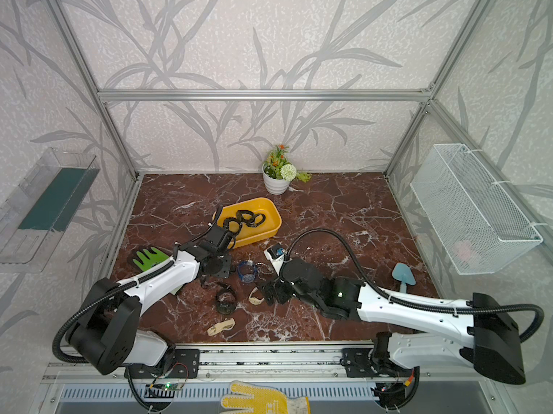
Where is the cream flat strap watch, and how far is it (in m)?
(226, 325), 0.807 m
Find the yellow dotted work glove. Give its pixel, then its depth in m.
(242, 398), 0.696 m
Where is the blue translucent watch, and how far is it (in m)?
(248, 271), 0.937 m
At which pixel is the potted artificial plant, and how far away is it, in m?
(277, 172), 1.040 m
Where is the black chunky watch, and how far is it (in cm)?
(226, 304), 80.9 cm
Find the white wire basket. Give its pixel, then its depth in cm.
(490, 238), 61.3 cm
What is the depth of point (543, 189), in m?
0.622
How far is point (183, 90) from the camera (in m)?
0.957
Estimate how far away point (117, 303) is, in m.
0.468
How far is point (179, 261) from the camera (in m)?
0.580
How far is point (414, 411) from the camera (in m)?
0.692
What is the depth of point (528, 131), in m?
0.655
